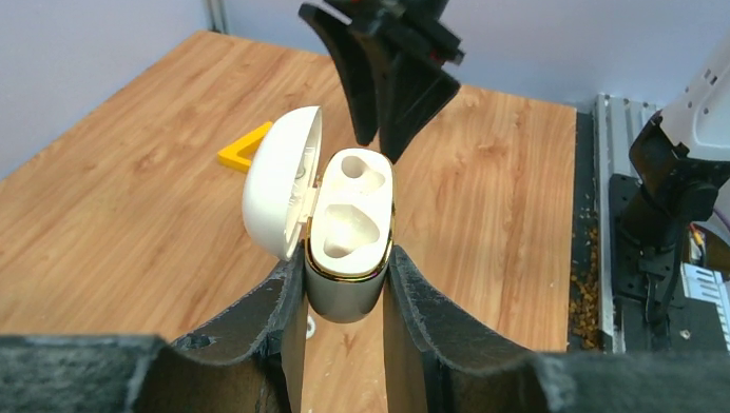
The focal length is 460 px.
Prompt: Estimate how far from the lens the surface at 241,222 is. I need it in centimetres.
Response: 54.6 cm

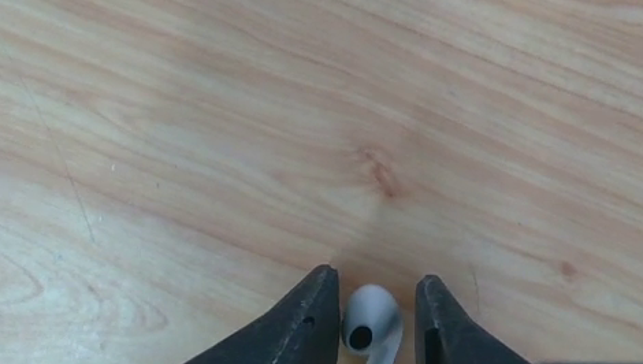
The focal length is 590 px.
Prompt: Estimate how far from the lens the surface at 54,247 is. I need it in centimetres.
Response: 15.5 cm

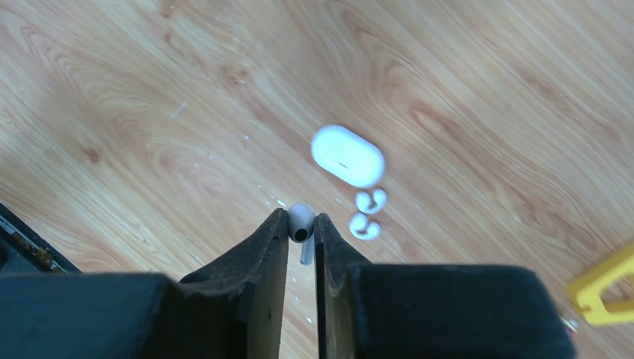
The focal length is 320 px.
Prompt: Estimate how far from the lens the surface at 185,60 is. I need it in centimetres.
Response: 29.7 cm

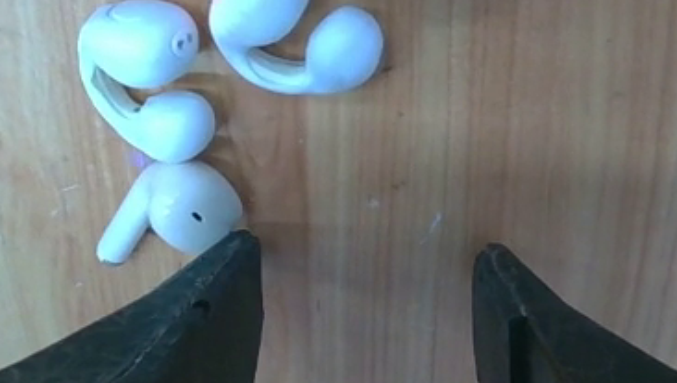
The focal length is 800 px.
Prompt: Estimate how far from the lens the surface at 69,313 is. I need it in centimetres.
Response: 16.8 cm

